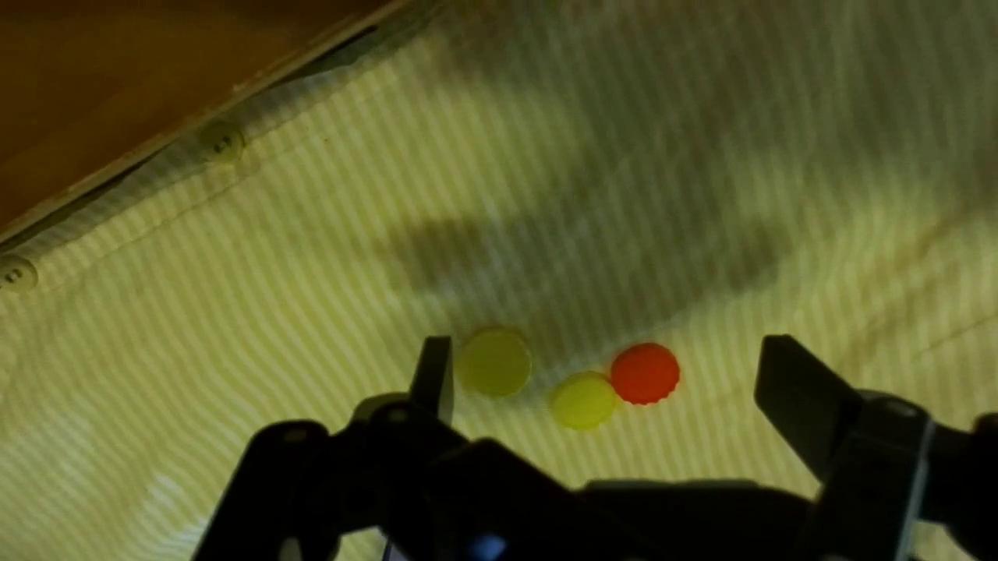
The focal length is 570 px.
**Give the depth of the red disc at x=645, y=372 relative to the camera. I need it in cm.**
26.6 centimeters

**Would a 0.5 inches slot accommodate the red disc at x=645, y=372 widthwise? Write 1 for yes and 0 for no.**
0

